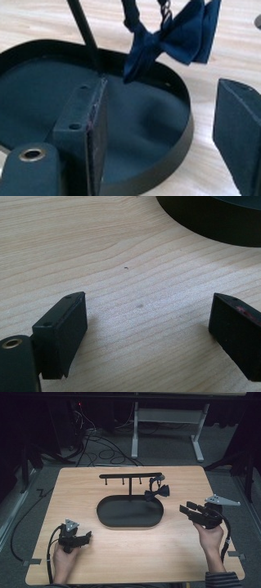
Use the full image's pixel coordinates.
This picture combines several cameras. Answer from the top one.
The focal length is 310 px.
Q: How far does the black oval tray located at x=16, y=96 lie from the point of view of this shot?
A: 15.4 inches.
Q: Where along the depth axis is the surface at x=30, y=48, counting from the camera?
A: 16.9 inches.
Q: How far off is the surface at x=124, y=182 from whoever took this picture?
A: 9.4 inches.
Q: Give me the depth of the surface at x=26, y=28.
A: 20.5 inches.
